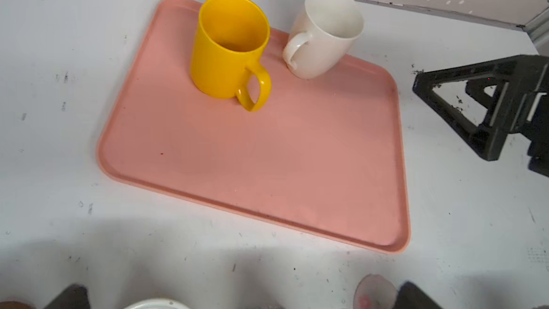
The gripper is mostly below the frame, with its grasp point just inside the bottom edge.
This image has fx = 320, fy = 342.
Operator: How far in front of the end effector tip, along its axis, is the salmon-pink tray at (302, 165)? Use m. Answer in JSON.
Robot: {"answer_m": 0.274}
Operator: Robot self-check: advance 0.63 meters in gripper direction; still short of the plain white ceramic mug at (327, 45)? Answer in JSON.
Robot: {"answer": false}
Operator: which way to nudge the arm for the plain white ceramic mug at (327, 45), left or right
Answer in JSON.
Robot: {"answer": "right"}
Operator: Need the vertical delta between the gripper's pointing axis and the yellow mug at (233, 25) in gripper coordinates. Use m. Answer in JSON. Positive means up.
Robot: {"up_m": 0.006}
